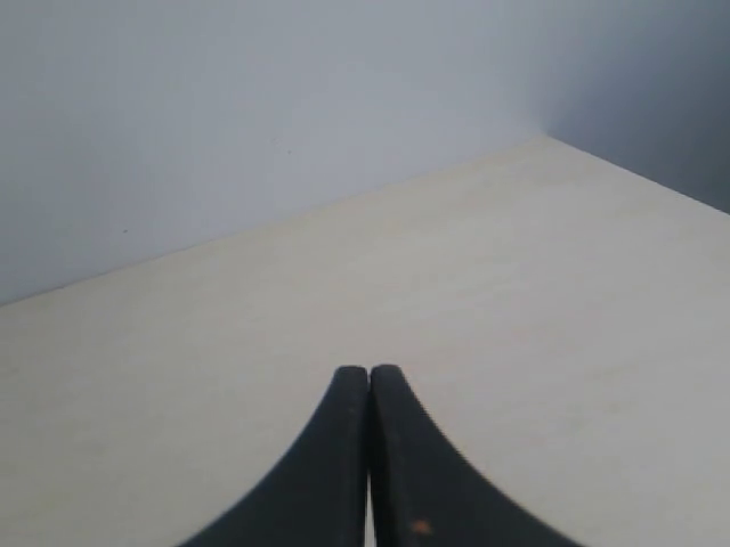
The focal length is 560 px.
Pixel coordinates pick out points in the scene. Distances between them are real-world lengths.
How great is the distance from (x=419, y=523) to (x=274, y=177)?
608 mm

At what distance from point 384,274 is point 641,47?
463 mm

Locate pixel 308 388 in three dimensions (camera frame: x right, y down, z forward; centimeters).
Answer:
(-4.0, 10.1, 41.5)

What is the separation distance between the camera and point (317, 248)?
594mm

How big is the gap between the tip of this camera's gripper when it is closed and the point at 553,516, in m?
0.226

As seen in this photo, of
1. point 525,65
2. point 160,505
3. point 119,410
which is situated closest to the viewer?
point 160,505

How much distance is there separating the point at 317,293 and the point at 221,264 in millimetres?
143

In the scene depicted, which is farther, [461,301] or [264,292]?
[264,292]

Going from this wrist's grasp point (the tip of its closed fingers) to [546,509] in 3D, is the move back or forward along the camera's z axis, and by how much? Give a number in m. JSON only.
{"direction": "forward", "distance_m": 0.179}

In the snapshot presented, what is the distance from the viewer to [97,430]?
0.424 meters

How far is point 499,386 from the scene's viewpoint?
1.238ft

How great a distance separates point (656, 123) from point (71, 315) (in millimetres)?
762

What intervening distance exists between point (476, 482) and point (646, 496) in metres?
0.273

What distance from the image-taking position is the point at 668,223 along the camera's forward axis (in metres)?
0.501

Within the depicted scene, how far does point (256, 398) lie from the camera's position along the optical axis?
0.417 m

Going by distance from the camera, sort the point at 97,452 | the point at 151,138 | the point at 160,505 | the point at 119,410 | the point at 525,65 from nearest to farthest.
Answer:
the point at 160,505
the point at 97,452
the point at 119,410
the point at 151,138
the point at 525,65

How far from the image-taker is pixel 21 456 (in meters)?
0.415

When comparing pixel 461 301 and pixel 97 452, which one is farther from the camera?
pixel 461 301

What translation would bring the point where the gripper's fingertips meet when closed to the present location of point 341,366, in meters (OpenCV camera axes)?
(-0.018, 0.054, 0.307)

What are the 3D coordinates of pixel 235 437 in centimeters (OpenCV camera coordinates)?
(-8.8, 12.8, 38.9)

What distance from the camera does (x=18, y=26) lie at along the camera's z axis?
0.507 m

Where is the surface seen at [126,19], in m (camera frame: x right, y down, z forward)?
(-0.220, -0.216, 0.529)

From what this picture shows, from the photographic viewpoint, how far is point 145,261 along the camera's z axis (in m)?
0.653

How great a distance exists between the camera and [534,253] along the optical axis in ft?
1.652

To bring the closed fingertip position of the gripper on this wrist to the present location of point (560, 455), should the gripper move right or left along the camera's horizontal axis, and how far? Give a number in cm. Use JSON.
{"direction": "right", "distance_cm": 11.2}

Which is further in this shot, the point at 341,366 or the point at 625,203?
the point at 625,203

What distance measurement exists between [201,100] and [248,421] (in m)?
0.344
